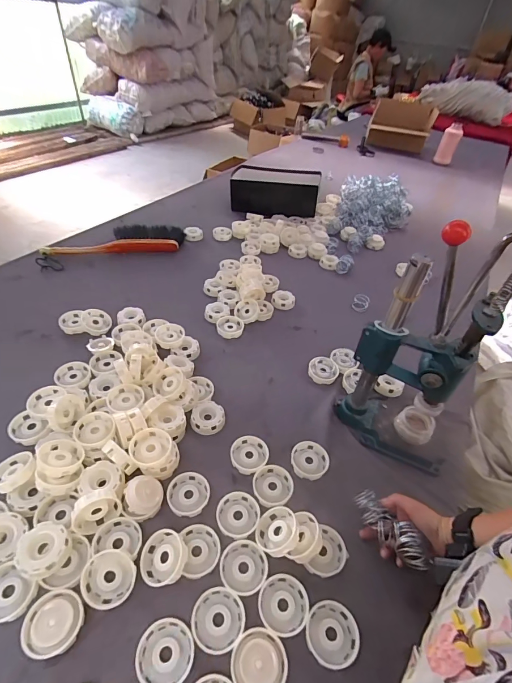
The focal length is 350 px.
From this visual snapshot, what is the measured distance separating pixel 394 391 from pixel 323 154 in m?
1.684

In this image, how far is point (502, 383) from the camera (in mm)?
1080

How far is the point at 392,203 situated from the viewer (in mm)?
1322

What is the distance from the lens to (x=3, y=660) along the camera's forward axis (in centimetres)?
41.3

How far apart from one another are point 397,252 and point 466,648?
1.186 meters

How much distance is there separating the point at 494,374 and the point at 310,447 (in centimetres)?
78.4

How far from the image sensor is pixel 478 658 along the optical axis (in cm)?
20.1

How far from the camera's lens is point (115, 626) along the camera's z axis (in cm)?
44.3

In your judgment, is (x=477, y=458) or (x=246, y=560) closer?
(x=246, y=560)

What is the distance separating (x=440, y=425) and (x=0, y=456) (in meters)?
0.799

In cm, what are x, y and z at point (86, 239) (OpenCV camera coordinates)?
(-53.3, -32.1, 109.8)

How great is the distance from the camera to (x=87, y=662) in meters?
0.421

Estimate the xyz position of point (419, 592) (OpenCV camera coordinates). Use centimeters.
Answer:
(22.9, 35.2, 49.0)

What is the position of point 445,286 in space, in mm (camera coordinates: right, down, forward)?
(285, -82, 525)

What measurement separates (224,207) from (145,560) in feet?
4.078

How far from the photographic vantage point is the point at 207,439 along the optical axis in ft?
2.102

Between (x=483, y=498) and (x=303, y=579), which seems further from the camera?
(x=483, y=498)

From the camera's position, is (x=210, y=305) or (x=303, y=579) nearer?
(x=303, y=579)

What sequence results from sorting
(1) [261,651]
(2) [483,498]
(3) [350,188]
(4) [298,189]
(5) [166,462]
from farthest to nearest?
(3) [350,188], (4) [298,189], (2) [483,498], (5) [166,462], (1) [261,651]

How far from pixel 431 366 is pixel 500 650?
0.382 m

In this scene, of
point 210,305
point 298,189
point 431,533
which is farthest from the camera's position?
point 298,189

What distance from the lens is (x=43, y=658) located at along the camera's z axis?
40.7cm

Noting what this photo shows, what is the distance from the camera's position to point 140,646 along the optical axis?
0.432 meters
